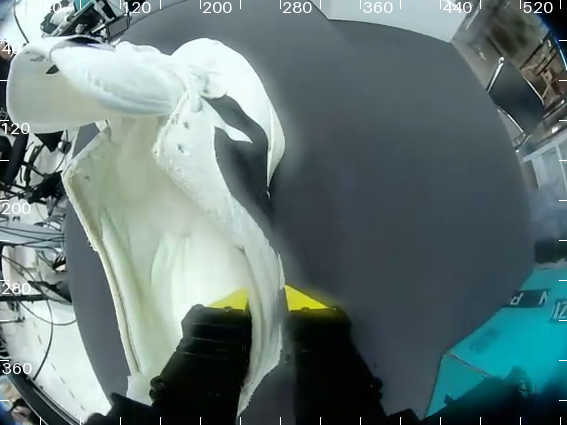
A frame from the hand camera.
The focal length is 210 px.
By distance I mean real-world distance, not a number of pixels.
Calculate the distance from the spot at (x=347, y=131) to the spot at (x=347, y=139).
0.9 centimeters
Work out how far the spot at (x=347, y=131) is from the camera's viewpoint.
17.8 centimeters
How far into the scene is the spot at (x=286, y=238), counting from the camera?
16.2 centimeters
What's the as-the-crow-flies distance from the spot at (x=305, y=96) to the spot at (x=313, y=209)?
11.2 centimeters
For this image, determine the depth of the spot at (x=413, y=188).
17.0 centimeters
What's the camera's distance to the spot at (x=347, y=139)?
17.7 centimeters
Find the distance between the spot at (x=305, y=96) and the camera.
18.5 centimeters
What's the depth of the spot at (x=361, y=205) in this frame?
16.7 centimeters
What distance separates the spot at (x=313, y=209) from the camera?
16.6 centimeters
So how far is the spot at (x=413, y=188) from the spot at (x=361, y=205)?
5.8 centimeters
